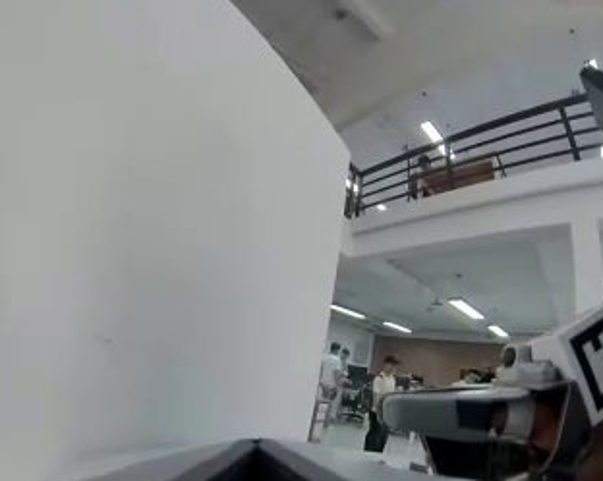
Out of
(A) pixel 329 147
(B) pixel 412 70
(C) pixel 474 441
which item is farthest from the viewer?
(B) pixel 412 70

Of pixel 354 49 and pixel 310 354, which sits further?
pixel 354 49

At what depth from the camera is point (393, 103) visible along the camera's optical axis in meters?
4.422

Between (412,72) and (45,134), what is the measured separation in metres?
4.643

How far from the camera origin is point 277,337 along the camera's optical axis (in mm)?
922

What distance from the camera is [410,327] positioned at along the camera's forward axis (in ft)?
19.589

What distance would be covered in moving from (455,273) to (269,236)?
12.526 ft

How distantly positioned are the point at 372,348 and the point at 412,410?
249.73 inches

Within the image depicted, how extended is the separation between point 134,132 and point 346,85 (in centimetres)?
500.5

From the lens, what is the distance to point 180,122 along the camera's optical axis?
2.768 feet

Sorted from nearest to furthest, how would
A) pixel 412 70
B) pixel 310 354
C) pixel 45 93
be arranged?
pixel 45 93 → pixel 310 354 → pixel 412 70

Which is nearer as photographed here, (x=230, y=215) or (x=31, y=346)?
(x=31, y=346)

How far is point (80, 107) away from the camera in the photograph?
64.8 centimetres

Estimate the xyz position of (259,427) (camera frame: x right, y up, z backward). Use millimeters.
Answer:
(-121, -601, -804)

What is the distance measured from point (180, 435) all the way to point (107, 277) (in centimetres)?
48.0

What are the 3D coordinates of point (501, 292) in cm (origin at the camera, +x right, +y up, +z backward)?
(320.1, -69.7, -425.2)

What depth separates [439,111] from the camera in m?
5.499

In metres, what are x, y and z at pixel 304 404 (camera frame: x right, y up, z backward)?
(0.024, -0.587, -0.943)

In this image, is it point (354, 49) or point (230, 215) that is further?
point (354, 49)

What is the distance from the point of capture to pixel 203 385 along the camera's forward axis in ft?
2.352

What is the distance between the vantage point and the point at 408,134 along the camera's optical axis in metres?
6.092

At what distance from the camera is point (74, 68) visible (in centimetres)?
65.1

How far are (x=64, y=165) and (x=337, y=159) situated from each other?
3.429 feet
